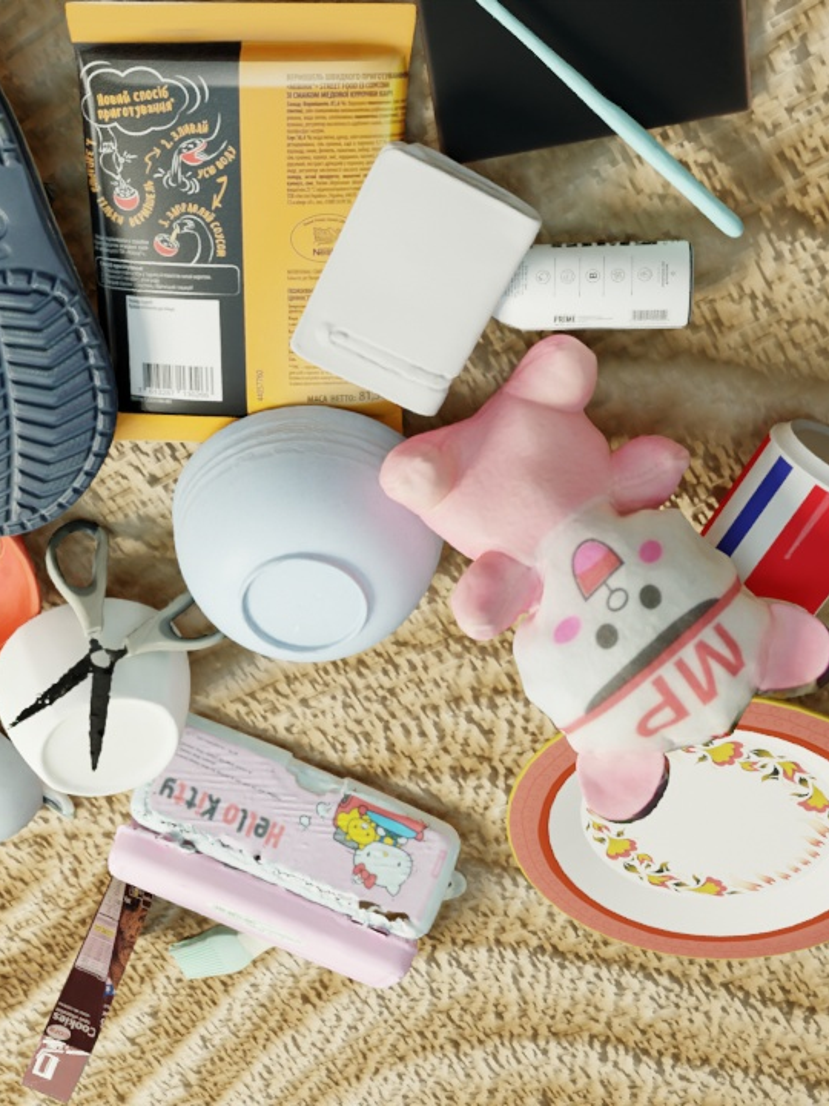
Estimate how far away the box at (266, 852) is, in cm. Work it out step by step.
Edges: (137, 788), (436, 916)
Physical size parallel to the image plane: about 20.4 cm
Apparent size = sqrt((436 - 137)^2 + (916 - 788)^2) = 325 px
Focal length: about 1410 px
Distance from the camera = focal length * physical size / apparent size = 1410 * 20.4 / 325 = 88.5 cm
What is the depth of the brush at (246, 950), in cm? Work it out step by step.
Edges: (174, 963), (468, 888)
Physical size parallel to the image plane: about 20.1 cm
Apparent size = sqrt((468 - 174)^2 + (963 - 888)^2) = 303 px
Distance from the camera = focal length * physical size / apparent size = 1410 * 20.1 / 303 = 93.5 cm
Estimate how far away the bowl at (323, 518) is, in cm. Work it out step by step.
Edges: (173, 537), (439, 538)
Physical size parallel to the image plane: about 14.0 cm
Apparent size = sqrt((439 - 173)^2 + (538 - 537)^2) = 266 px
Distance from the camera = focal length * physical size / apparent size = 1410 * 14.0 / 266 = 74.2 cm
